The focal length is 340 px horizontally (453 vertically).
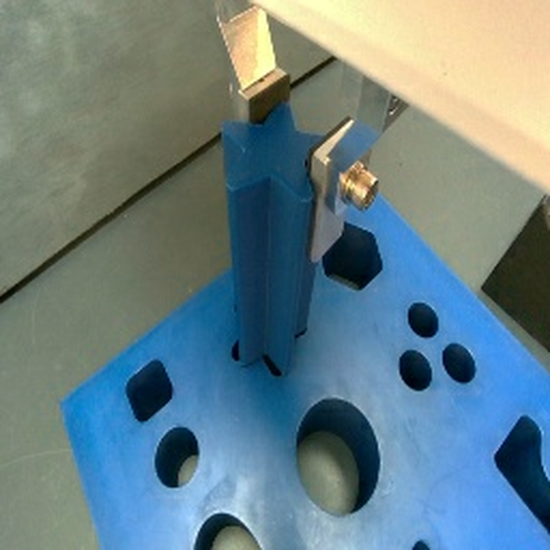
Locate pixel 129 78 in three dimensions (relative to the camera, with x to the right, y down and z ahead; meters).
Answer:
(-0.123, -0.133, 0.297)

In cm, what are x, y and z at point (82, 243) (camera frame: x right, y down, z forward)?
(-16.4, -2.2, 29.5)

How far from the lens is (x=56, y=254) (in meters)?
0.28

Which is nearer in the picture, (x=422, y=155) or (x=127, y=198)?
(x=127, y=198)

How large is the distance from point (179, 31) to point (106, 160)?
114mm

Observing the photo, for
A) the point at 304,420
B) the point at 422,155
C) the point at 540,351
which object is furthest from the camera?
the point at 422,155

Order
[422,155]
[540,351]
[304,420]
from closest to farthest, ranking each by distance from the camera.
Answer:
[304,420], [540,351], [422,155]

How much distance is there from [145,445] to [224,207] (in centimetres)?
17.9

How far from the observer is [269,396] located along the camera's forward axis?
0.18 metres

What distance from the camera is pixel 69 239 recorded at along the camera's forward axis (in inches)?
11.30

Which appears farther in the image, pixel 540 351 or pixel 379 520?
pixel 540 351

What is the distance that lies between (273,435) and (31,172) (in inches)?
9.78

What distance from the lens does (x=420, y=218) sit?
11.98 inches

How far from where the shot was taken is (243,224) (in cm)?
12.1

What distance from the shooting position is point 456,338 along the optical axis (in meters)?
0.20

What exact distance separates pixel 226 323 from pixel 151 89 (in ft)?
0.66

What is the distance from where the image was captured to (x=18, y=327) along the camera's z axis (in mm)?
260

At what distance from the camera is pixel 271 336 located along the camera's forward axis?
17.1cm

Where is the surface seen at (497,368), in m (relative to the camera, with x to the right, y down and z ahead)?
(0.131, 0.039, 0.191)

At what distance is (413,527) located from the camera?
0.16 metres

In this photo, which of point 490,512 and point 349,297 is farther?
point 349,297

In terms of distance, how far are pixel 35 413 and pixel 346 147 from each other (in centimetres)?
24.7

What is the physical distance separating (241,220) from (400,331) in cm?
12.7
